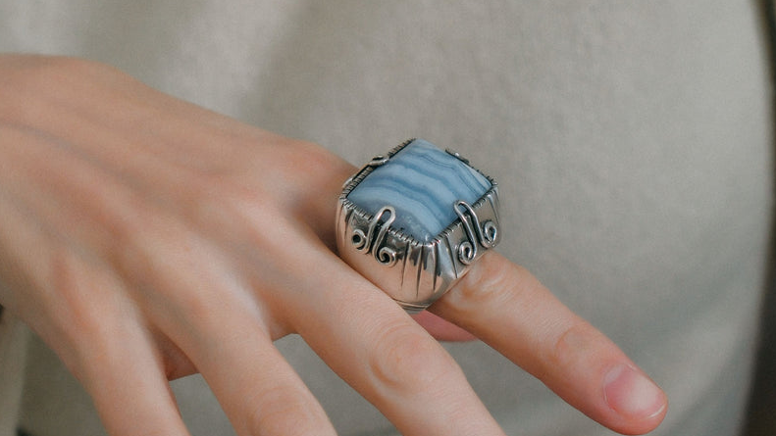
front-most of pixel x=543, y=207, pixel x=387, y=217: pixel x=387, y=217
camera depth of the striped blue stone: 0.265 m
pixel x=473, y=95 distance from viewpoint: 0.343 m
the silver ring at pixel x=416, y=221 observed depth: 0.257 m
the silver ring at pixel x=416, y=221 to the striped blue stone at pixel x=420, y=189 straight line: 0.010 m
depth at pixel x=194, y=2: 0.352 m
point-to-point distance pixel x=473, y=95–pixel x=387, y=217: 0.090 m
